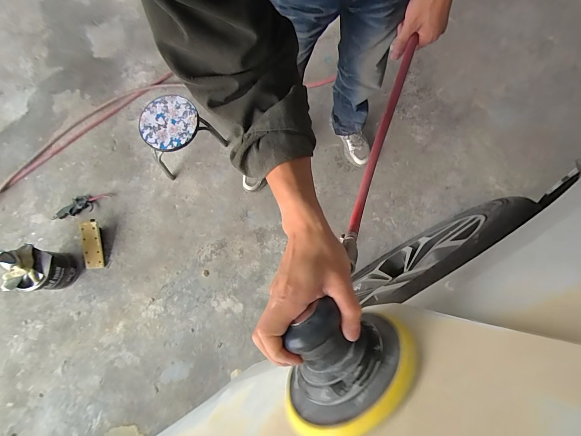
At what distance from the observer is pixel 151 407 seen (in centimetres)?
110.5

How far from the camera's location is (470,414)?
19.6 cm

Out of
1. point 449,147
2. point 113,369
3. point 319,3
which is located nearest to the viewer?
point 319,3

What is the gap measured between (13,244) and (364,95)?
1.481 m

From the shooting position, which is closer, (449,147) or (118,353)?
(118,353)

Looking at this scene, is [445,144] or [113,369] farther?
[445,144]

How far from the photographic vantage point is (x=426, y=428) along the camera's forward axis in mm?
207

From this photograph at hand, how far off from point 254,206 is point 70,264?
75.9 centimetres

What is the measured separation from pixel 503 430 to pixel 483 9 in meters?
1.785

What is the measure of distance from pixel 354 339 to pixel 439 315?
100 mm

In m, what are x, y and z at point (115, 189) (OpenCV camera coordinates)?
(-0.767, -0.125, 1.294)

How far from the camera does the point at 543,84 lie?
1.311 metres

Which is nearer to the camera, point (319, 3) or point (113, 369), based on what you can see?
point (319, 3)

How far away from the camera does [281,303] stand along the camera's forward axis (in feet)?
0.892

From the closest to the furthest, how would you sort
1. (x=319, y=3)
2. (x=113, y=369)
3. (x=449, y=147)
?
(x=319, y=3) → (x=113, y=369) → (x=449, y=147)

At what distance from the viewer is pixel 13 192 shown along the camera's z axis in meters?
1.250

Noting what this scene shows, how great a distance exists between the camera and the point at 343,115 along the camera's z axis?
1108 millimetres

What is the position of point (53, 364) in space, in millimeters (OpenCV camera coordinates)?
(-915, 564, 1140)

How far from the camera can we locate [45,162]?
127.3 cm

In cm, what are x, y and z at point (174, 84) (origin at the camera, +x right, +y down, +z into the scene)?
(-55.0, -63.2, 139.7)

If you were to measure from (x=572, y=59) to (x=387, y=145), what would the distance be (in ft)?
3.040

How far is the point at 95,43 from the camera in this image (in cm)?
136.8

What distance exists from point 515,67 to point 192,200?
1.560 metres
